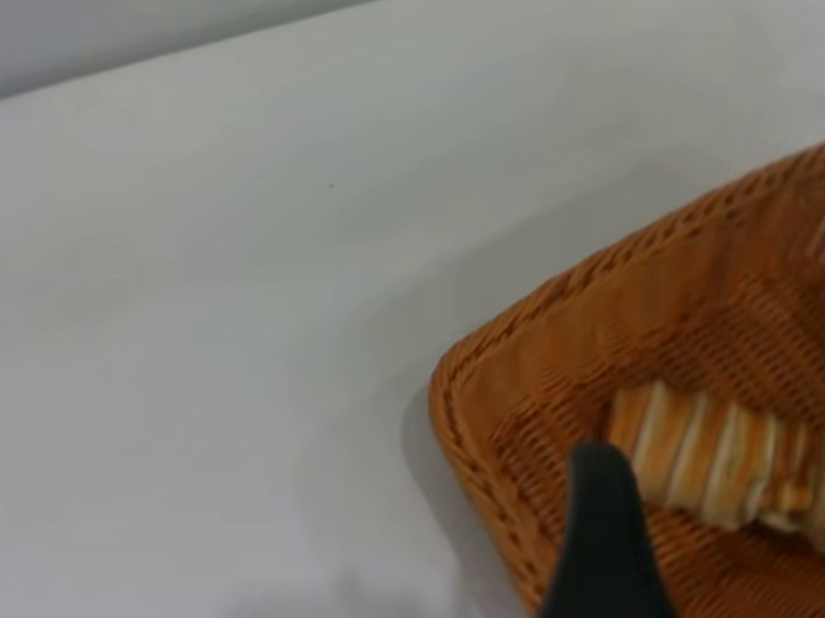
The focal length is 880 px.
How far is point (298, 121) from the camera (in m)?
0.560
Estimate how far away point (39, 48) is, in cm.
54.0
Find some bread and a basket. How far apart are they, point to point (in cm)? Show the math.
Bread: at (736, 453), depth ≈ 43.6 cm
Basket: at (493, 423), depth ≈ 47.2 cm
Offset in the image plane ≈ 11.9 cm
Depth offset = 47.2 - 43.6 = 3.6 cm
Total distance = sqrt(offset in the image plane^2 + depth offset^2) = sqrt(11.9^2 + 3.6^2) = 12.4 cm
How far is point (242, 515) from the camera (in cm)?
46.5
